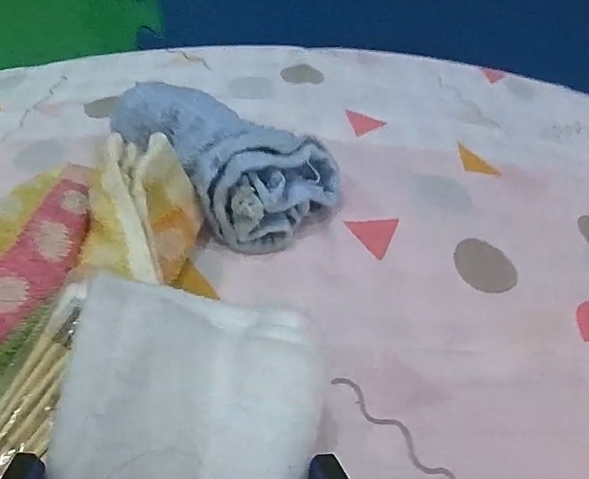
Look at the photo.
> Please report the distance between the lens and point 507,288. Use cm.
20.8 centimeters
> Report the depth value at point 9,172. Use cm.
24.9 centimeters
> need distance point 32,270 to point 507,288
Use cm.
19.4 centimeters
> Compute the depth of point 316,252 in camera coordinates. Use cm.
21.3 centimeters
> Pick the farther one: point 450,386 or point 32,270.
Point 450,386
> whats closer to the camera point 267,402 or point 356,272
Point 267,402
